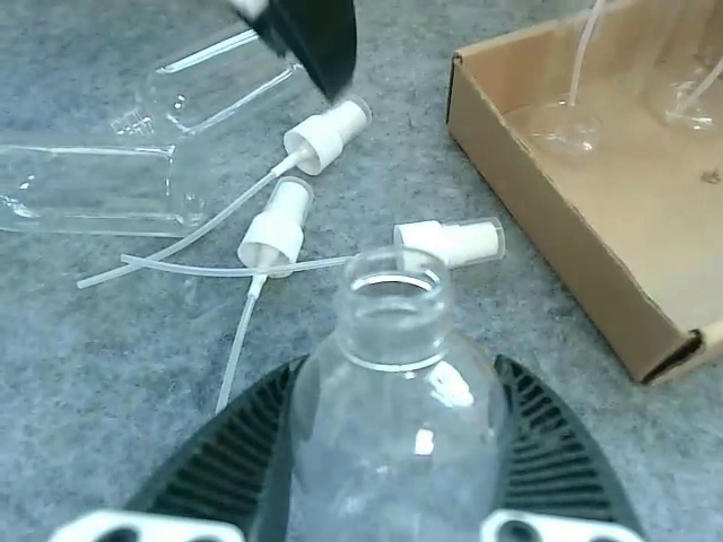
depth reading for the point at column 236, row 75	29 cm.
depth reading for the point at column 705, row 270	21 cm.
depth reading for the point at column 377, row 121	26 cm.
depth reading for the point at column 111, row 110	27 cm.
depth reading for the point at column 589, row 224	17 cm.
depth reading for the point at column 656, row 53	28 cm.
